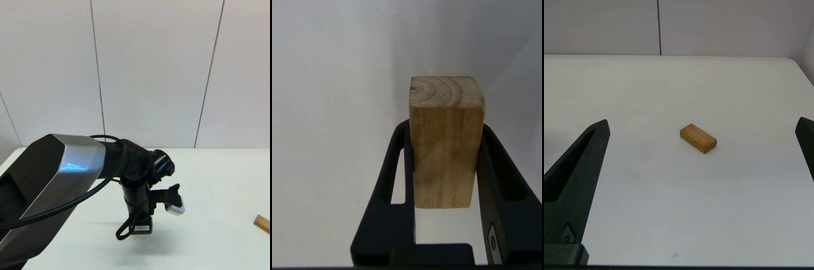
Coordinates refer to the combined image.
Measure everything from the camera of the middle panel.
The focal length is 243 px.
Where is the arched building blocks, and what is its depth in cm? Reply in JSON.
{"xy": [446, 142], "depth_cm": 10.2}
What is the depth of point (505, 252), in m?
0.066
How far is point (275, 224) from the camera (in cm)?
22.8
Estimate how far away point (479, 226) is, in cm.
19.9
